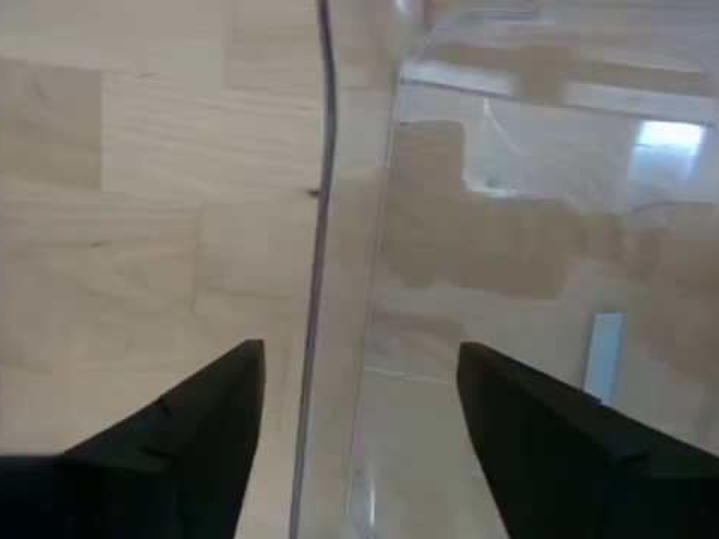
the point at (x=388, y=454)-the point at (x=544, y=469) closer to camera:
point at (x=544, y=469)
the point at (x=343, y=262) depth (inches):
7.5
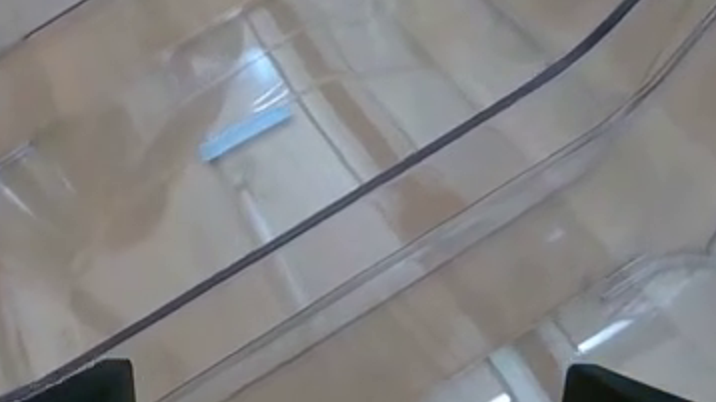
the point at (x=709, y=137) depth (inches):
8.9
